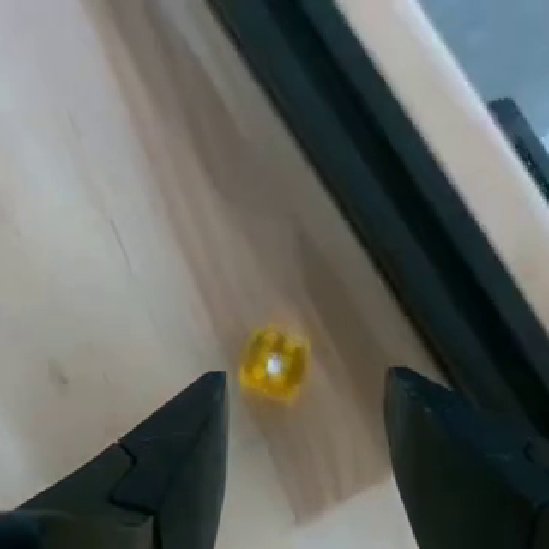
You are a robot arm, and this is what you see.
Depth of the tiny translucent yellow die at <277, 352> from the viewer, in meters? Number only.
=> 0.125
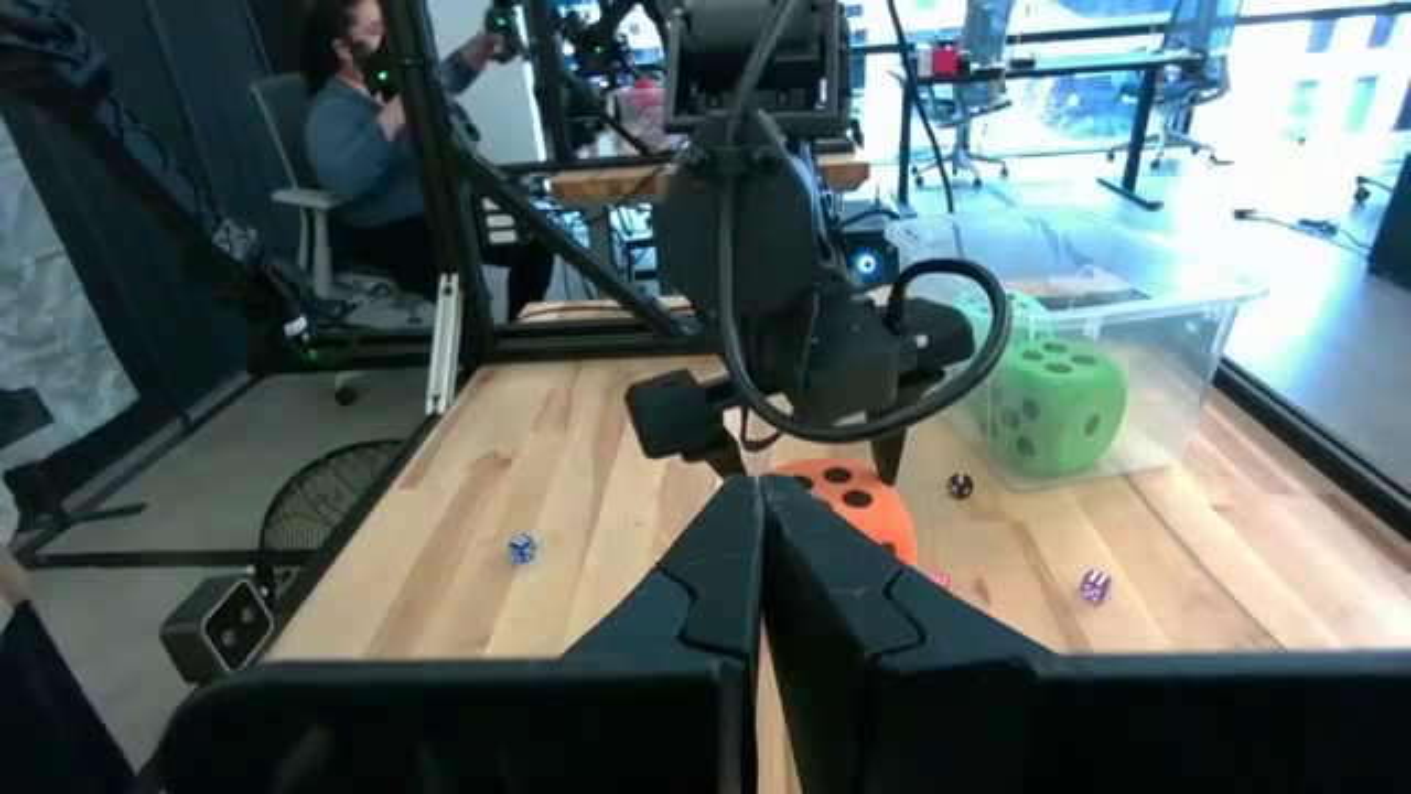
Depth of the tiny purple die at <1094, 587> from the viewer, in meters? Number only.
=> 0.428
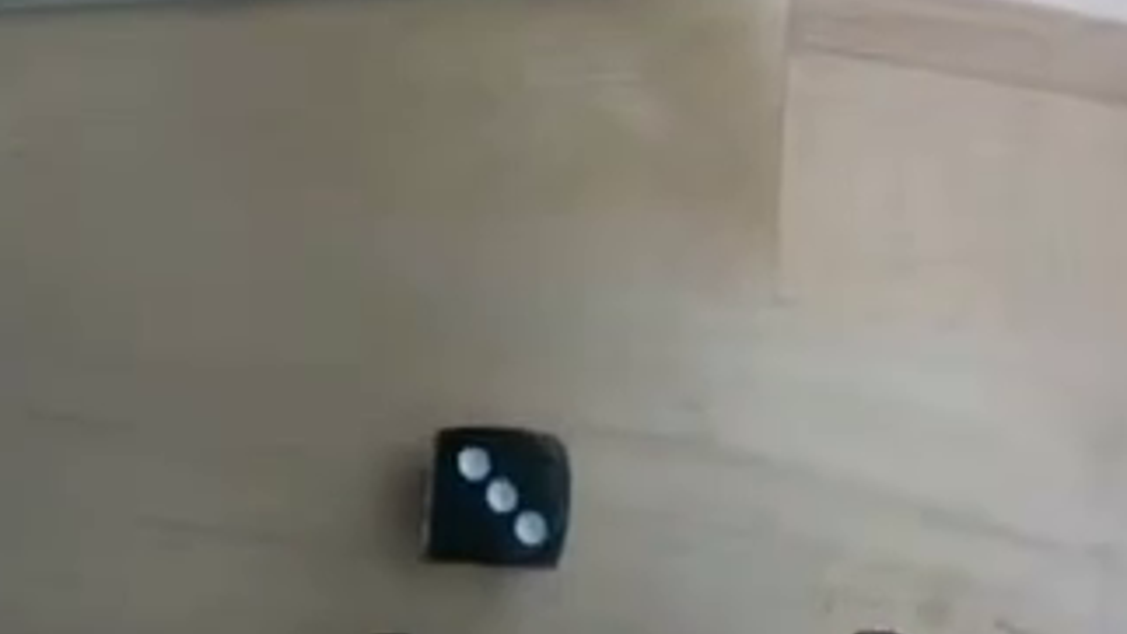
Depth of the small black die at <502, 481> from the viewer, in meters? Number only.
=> 0.114
